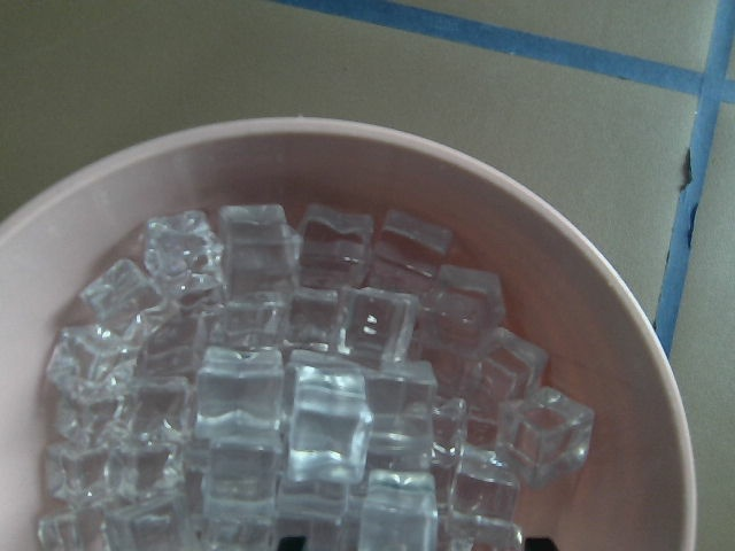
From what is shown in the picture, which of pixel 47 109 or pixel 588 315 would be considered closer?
pixel 588 315

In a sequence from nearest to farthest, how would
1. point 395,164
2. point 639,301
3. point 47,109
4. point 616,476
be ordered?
point 395,164
point 616,476
point 47,109
point 639,301

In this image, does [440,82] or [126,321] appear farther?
[440,82]

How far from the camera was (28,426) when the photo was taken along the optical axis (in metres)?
0.166

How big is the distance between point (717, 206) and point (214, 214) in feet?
0.716

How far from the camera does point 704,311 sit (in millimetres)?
241

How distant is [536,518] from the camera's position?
0.184m

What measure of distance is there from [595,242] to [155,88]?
197 millimetres

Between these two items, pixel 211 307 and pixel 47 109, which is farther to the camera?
pixel 47 109

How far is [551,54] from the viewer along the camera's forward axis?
227mm

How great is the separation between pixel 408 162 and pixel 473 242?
4.6 cm

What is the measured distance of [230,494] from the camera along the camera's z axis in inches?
6.55

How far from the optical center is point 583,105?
0.230m

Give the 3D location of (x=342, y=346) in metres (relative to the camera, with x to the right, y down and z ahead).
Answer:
(-0.008, 0.023, 0.171)

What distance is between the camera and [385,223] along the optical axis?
173 mm

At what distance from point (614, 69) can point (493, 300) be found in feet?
0.423

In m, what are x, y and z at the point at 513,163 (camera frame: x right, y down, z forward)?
(0.062, -0.047, 0.229)

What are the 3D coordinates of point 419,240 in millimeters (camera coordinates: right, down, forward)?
(17, -11, 174)

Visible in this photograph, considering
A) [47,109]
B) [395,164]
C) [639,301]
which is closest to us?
[395,164]

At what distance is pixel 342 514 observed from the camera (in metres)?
0.165

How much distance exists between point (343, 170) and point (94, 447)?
4.71 inches

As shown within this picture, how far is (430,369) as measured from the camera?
0.579 feet
